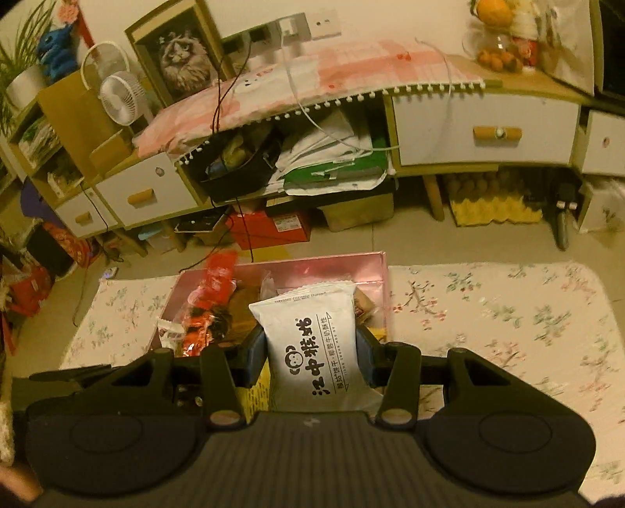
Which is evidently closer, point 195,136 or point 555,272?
point 555,272

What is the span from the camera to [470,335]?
235 mm

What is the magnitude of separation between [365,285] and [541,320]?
0.193m

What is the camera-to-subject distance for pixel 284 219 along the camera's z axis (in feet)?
2.566

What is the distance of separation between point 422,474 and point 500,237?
0.789m

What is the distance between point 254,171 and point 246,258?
0.972 feet

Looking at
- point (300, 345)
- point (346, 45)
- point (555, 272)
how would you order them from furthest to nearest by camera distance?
point (346, 45) > point (555, 272) > point (300, 345)

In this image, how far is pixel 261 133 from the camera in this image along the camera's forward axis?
682 mm

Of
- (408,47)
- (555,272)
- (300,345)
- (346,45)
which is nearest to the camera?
(300,345)

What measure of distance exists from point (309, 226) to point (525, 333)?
689mm

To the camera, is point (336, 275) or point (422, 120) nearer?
point (336, 275)

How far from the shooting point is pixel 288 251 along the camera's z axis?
83.8 centimetres

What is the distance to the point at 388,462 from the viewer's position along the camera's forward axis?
0.139ft

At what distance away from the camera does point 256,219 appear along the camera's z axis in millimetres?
791

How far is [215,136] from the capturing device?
1.959 feet

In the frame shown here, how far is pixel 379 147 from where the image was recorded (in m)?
0.606

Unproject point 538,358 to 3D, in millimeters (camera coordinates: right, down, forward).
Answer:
(208, 85, 194)

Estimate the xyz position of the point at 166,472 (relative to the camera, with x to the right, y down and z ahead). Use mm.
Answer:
(-25, 36, 37)

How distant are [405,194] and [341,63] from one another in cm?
46.0

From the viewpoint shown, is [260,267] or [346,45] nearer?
[260,267]

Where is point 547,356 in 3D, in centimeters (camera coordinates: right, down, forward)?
(21.8, 8.4, 19.2)

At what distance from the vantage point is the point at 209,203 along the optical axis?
77.4 centimetres

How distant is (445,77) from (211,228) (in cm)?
70.5
